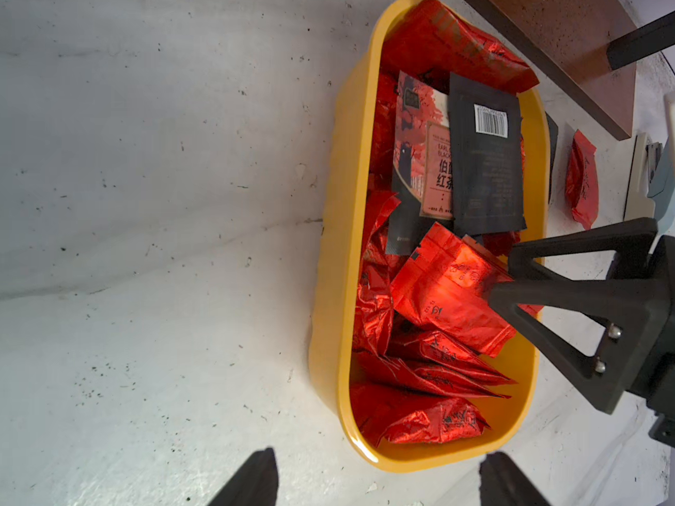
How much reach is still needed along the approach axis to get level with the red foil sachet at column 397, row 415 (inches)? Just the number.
2.9
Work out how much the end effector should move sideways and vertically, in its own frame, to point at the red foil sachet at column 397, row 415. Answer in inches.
right 0.3; down 2.4
